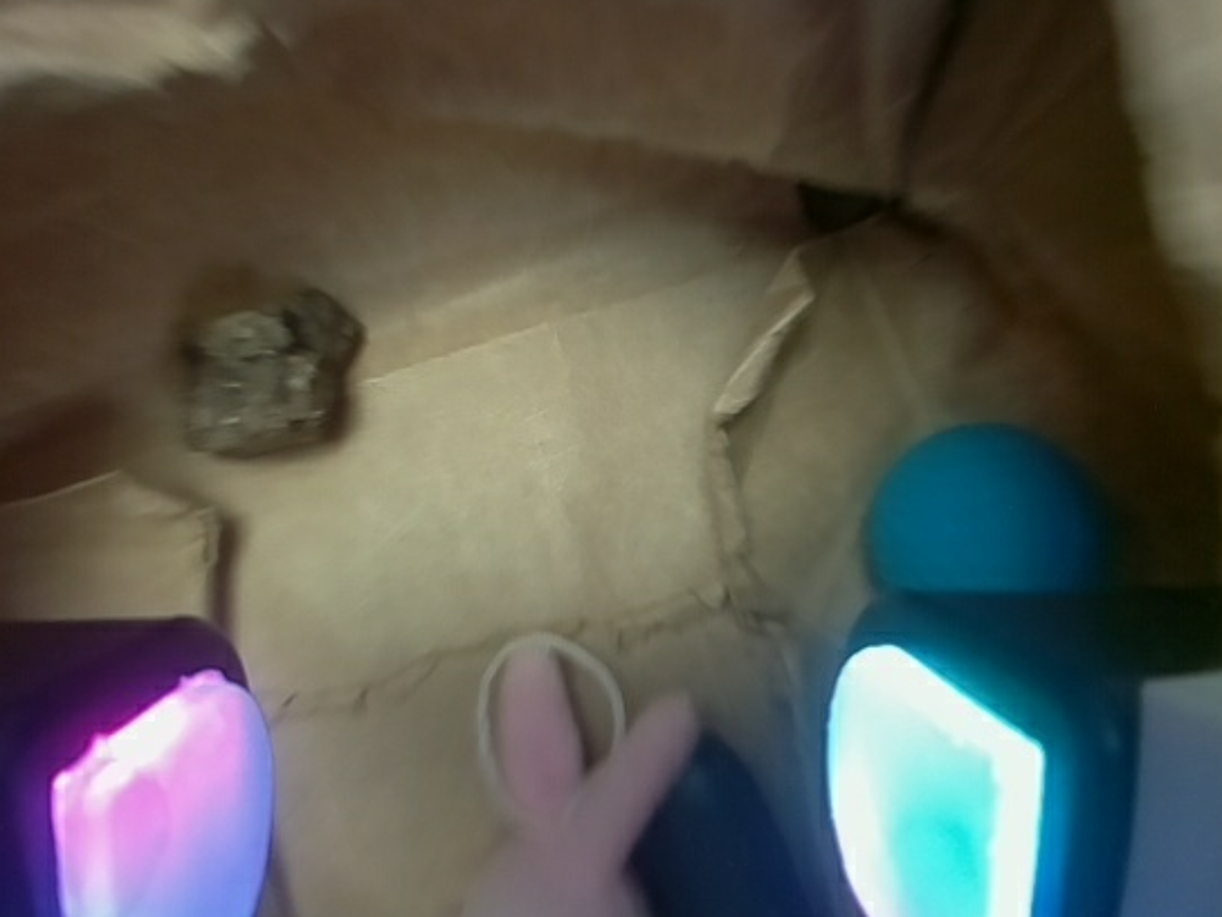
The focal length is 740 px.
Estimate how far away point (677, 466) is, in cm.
15.1
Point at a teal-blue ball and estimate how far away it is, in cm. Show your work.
Pixel: (987, 509)
Endpoints: (872, 510), (1106, 510)
Apparent size = 1106 - 872 = 234 px
Actual size: about 3.7 cm
Distance from the camera = focal length * actual size / apparent size = 740 * 3.7 / 234 = 11.7 cm
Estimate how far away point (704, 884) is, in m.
0.118
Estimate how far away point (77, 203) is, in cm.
11.5
